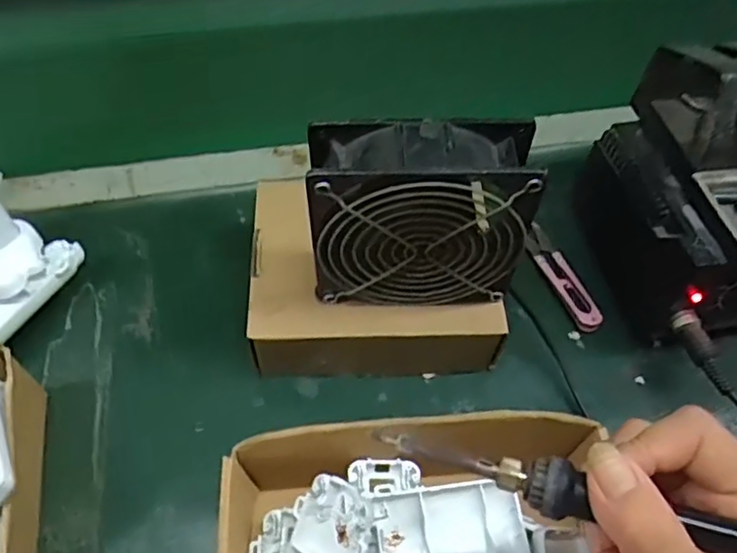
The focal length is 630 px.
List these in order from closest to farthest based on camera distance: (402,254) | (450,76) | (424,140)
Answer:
1. (424,140)
2. (402,254)
3. (450,76)

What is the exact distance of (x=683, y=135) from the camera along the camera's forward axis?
45.1 cm

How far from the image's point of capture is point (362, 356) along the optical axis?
1.398 feet

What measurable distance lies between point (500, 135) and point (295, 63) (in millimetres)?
471

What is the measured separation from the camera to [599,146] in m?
0.479

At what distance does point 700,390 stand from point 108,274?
424 millimetres

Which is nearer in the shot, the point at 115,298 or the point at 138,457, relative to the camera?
the point at 138,457

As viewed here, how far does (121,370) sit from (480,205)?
10.42 inches

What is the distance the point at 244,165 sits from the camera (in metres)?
0.514

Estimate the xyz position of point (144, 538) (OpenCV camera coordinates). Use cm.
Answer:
(-12.9, 15.2, 36.5)

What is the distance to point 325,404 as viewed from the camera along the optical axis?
0.423m

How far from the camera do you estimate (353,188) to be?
316mm

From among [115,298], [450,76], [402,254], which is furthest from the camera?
[450,76]

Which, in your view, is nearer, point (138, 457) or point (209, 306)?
point (138, 457)

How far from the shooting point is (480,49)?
0.659 meters

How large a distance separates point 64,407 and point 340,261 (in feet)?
0.685

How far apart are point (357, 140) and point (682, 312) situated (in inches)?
10.10

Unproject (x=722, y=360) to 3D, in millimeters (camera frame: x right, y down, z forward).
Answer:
(261, 62, 466)

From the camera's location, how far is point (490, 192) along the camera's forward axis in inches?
12.62

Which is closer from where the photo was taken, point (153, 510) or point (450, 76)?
point (153, 510)

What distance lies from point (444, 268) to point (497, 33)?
375mm

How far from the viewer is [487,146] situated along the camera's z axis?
1.103 feet

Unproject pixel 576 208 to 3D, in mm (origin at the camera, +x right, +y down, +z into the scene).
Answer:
(170, -56, 515)
